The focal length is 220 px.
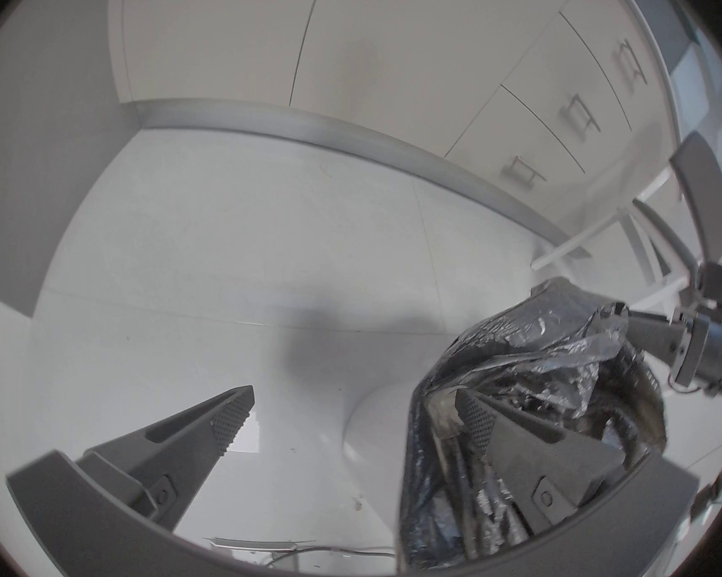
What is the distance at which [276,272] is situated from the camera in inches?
12.92

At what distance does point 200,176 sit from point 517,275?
87.7 cm

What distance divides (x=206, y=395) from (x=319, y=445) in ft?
0.540

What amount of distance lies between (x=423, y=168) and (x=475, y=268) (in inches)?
12.67

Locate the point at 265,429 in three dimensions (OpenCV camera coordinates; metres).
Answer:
(-0.122, 0.184, 0.237)

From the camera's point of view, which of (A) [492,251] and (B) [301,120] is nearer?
(B) [301,120]

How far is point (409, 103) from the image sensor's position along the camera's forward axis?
356 mm

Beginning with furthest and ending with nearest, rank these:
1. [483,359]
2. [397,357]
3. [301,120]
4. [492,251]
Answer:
1. [492,251]
2. [301,120]
3. [397,357]
4. [483,359]

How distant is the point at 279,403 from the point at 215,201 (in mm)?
363

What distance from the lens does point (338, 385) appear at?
0.295 m

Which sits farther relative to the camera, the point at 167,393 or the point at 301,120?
the point at 301,120

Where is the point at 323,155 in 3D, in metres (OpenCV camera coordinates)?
(-0.092, -0.334, 0.486)

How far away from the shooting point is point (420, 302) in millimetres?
409

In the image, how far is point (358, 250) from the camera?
0.403 m

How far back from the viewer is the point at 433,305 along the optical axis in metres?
0.418

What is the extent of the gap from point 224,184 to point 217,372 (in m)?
0.345

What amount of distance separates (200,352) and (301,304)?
16.1 cm

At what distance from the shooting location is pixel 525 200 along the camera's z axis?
59.0 cm

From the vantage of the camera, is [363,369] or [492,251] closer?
[363,369]

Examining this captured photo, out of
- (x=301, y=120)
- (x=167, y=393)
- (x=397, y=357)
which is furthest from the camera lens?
(x=301, y=120)

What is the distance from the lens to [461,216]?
23.58 inches

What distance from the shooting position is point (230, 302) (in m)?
0.283

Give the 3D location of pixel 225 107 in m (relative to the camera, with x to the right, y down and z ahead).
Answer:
(-0.311, -0.424, 0.355)
